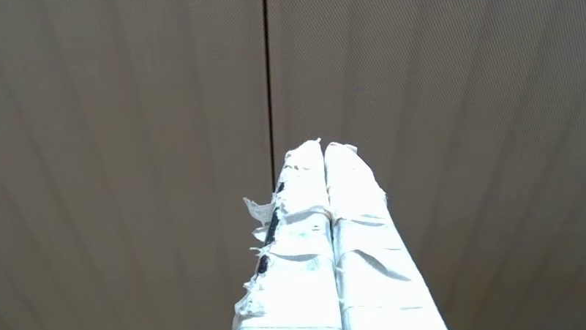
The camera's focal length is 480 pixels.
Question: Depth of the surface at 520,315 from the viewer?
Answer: around 0.580 metres

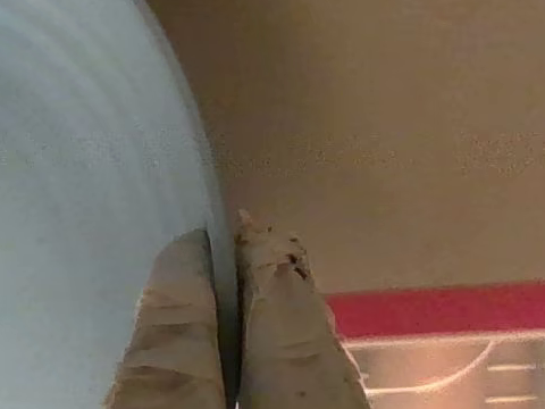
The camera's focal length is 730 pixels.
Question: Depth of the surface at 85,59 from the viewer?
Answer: around 0.151 metres

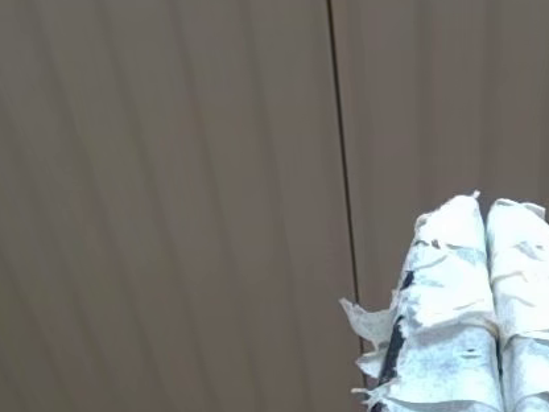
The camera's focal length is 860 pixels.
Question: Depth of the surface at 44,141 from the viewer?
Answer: around 0.660 metres

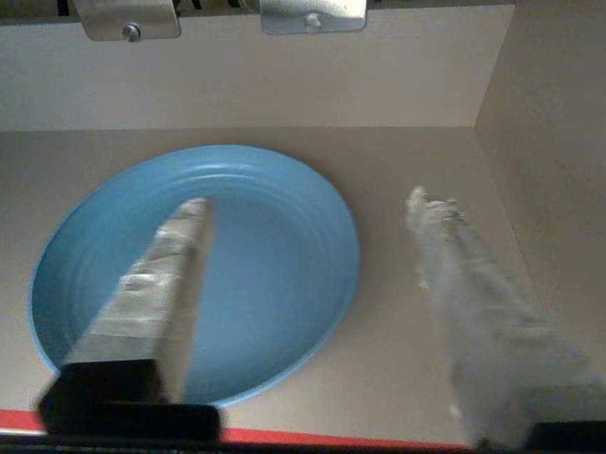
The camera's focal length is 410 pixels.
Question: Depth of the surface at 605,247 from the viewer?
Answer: around 0.184 metres

